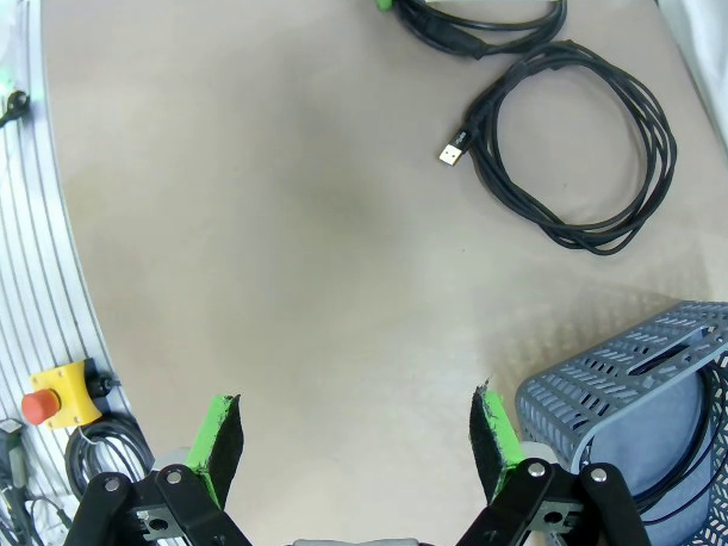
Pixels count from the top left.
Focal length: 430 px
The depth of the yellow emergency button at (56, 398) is 39.4 cm.
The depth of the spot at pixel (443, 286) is 31.0 cm.
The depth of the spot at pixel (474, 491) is 31.4 cm.
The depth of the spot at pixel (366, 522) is 31.5 cm.
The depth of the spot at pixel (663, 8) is 30.1 cm.
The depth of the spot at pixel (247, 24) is 30.4 cm.
